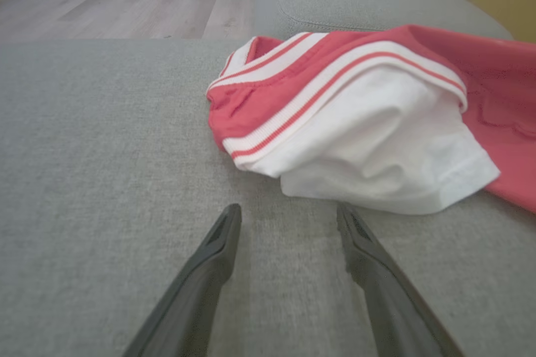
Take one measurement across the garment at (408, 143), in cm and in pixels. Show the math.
True size: about 9.4 cm
Endpoints: (400, 212), (424, 26)
Size in the image = sqrt((424 - 400)^2 + (212 - 26)^2) = 188 px
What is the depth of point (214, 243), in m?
0.079
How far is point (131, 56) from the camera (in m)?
0.205
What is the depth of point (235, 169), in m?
0.125
